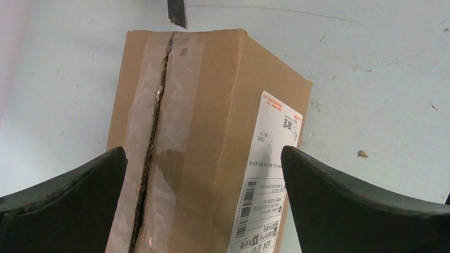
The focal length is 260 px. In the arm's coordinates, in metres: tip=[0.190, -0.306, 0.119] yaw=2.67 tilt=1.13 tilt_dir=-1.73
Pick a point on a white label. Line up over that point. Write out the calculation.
White label: pixel (279, 120)
Spot straight below the gripper: (203, 151)
Offset right in the picture ≈ 0.032 m
Offset up in the picture ≈ 0.020 m
Picture right, in the arm's axes = (cos(yaw), sin(yaw)) = (cos(2.67), sin(2.67)) = (-0.891, 0.454)
Picture up, in the arm's axes = (-sin(yaw), cos(yaw)) = (-0.454, -0.891)
Move = offset right × picture right + offset up × picture up = 0.032 × (-0.891, 0.454) + 0.020 × (-0.454, -0.891) = (-0.038, -0.003) m
New position = tip + move = (0.190, -0.306) + (-0.038, -0.003) = (0.152, -0.309) m
Length of the move = √((-0.038)² + (-0.003)²) = 0.038 m
Lined up already (within 0.02 m)? 0.038 ≥ 0.02, so no
